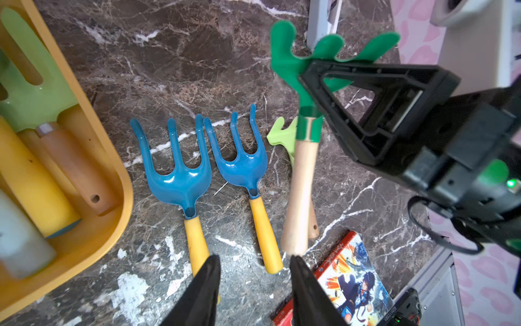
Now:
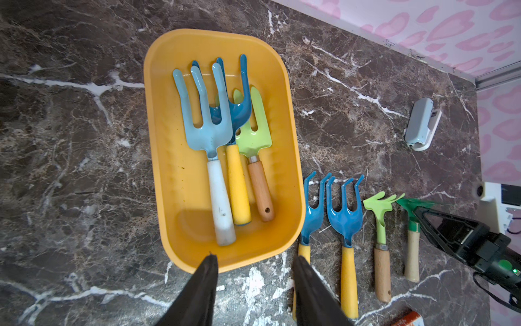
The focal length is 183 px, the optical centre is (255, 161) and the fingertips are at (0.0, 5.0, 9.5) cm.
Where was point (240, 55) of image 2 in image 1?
out of view
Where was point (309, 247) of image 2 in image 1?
[198, 218]
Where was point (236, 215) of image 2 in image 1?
[39, 224]
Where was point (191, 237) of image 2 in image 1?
out of view
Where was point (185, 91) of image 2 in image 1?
out of view
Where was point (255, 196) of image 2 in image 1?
[73, 184]
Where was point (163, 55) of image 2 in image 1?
out of view
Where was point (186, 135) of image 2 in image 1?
out of view
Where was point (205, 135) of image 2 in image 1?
out of view
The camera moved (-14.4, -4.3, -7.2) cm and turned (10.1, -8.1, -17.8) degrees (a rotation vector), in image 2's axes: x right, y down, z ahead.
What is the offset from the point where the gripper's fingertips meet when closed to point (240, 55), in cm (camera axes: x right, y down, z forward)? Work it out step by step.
Match in image 1: out of view, so can't triangulate
Depth ≈ 24.2 cm
Right of the camera ≈ -2.1 cm
Down from the camera ≈ -13.2 cm
Offset = (right, down, depth) - fingertips = (-2.1, -13.2, 24.2) - (0.0, 5.0, 9.5) = (-2.1, -18.2, 14.7) cm
If I closed now, would that point be between the fingertips? no
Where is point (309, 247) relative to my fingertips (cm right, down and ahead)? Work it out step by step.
Match in image 1: (198, 218)
Lens distortion: small
Without the rotation = (198, 218) rotated by (-10.1, 8.1, 17.8) degrees = (203, 235)
Disparity in x = 203 - 309 = -106 px
Pixels from centre = 203 - 255 = -52 px
Depth = (focal length · move right - pixels from centre · move ahead) / disparity = (183 · (-14.4) - (-52) · (-7.2)) / (-106) = (-2635.2 - 374.4) / (-106) = -3009.6 / (-106) = 28.4 cm
Right of the camera ≈ 8.4 cm
Down from the camera ≈ 12.4 cm
Offset = (right, down, depth) - fingertips = (8.4, 12.4, 28.4) - (0.0, 5.0, 9.5) = (8.4, 7.4, 18.9) cm
If I closed now, would that point be between the fingertips? no
